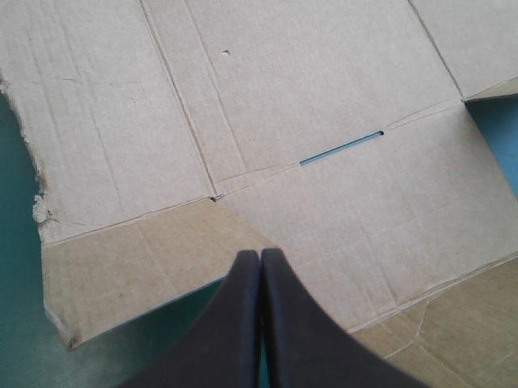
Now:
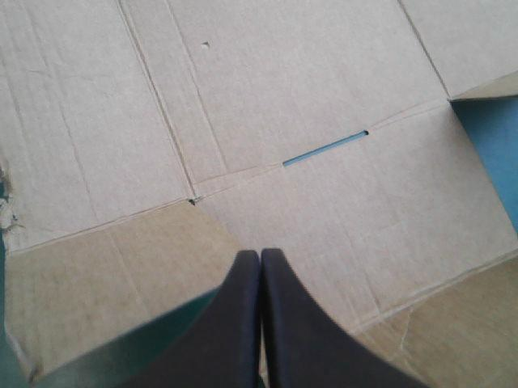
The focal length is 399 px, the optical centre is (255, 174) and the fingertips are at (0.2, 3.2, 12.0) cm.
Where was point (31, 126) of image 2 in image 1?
[65, 129]
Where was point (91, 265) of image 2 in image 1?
[121, 253]
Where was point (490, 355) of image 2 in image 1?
[504, 337]
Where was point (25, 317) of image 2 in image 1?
[62, 296]
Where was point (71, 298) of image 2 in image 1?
[104, 280]
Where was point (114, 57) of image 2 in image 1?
[140, 66]
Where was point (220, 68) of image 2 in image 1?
[240, 74]
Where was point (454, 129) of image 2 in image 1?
[468, 129]
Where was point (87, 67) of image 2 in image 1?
[116, 75]
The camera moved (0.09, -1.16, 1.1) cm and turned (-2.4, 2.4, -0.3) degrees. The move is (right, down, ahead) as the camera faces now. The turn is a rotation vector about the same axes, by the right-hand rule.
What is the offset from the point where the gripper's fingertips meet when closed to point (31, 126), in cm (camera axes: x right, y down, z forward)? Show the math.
In image 1: (65, 129)
Lens distortion: small
With the camera's turn undone = (65, 129) rotated by (2.4, -2.4, 0.3) degrees = (43, 110)
Parallax in y = 110 - 126 = -16 px
Pixels from centre = 110 - 174 = -64 px
Depth = (focal length * move down - pixels from centre * move ahead) / parallax = (399 * (-1.16) - (-64) * 1.1) / (-16) = (-462.84 - (-70.4)) / (-16) = -392.44 / (-16) = 24.5 cm
Right of the camera: about -13.5 cm
Down from the camera: about -2.9 cm
Offset = (right, down, depth) - fingertips = (-13.5, -2.9, 24.5) - (0.2, 3.2, 12.0) = (-13.7, -6.1, 12.5) cm
Between the fingers? no
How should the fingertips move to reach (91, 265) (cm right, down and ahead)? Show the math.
In image 1: (121, 253)
Lens distortion: small
With the camera's turn undone = (121, 253) rotated by (2.4, -2.4, 0.3) degrees = (103, 236)
Parallax in y = 236 - 265 = -29 px
Pixels from centre = 236 - 174 = 62 px
Depth = (focal length * move down - pixels from centre * move ahead) / parallax = (399 * (-1.16) - 62 * 1.1) / (-29) = (-462.84 - 68.2) / (-29) = -531.04 / (-29) = 18.3 cm
Right of the camera = (x - centre x) * depth / focal length = (91 - 255) * 18.3 / 399 = -7.5 cm
Down from the camera = (y - centre y) * depth / focal length = (265 - 174) * 18.3 / 399 = 4.2 cm
Offset = (right, down, depth) - fingertips = (-7.5, 4.2, 18.3) - (0.2, 3.2, 12.0) = (-7.7, 1.0, 6.3) cm
Between the fingers? no
